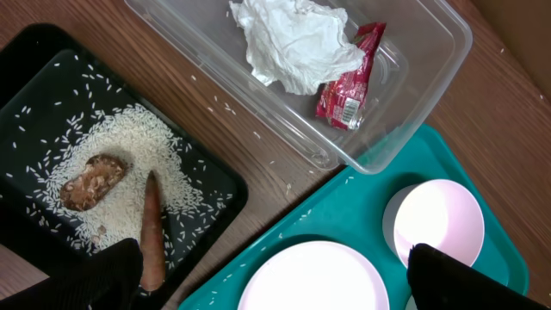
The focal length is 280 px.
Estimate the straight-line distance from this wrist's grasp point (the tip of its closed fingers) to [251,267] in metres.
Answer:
0.256

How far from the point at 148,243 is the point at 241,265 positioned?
0.349 feet

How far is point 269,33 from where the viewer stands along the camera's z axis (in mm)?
293

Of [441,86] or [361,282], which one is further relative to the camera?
[361,282]

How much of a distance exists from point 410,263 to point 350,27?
0.328 metres

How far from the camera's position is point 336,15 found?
31.7cm

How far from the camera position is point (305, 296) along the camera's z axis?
0.337m

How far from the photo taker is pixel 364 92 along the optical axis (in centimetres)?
33.7

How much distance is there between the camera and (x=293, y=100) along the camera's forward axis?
13.42 inches

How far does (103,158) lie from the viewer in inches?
11.19

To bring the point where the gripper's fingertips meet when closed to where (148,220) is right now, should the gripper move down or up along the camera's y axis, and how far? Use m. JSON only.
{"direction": "down", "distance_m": 0.034}

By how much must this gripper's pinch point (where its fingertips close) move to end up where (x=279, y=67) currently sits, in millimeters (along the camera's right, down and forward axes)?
(4, -127, 200)

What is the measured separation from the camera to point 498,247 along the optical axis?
15.33 inches

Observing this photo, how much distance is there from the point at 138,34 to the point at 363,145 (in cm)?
29.5

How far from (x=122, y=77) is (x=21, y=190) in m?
0.156

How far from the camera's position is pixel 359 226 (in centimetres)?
35.8

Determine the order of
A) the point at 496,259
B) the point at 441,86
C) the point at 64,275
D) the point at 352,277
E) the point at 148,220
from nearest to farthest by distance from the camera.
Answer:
the point at 64,275, the point at 441,86, the point at 148,220, the point at 352,277, the point at 496,259

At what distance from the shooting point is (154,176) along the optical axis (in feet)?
1.014

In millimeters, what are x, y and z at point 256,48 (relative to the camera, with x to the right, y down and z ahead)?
(-23, -117, 305)

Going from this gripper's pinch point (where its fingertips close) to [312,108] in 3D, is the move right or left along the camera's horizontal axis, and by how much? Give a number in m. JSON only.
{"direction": "right", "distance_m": 0.045}

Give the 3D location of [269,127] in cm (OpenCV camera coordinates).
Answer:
(-0.9, -3.4, 34.0)

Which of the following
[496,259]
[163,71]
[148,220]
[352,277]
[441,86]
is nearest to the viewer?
[441,86]

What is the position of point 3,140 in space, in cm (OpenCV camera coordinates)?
(-28.3, -1.6, 28.6)

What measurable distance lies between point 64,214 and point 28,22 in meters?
0.207

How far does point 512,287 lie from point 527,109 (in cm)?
25.9

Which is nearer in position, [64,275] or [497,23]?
[64,275]

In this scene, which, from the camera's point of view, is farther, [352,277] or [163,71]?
[352,277]
